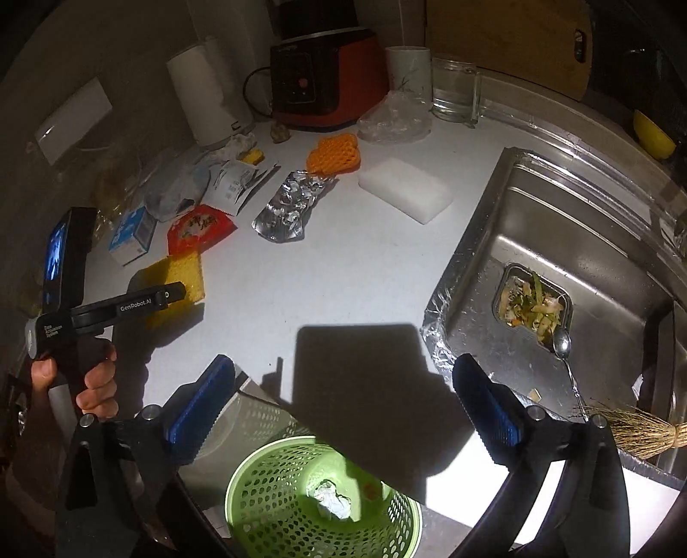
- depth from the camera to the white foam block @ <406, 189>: 264 mm
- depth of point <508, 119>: 367 mm
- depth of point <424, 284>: 222 mm
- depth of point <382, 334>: 204 mm
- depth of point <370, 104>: 413 mm
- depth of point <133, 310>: 158 mm
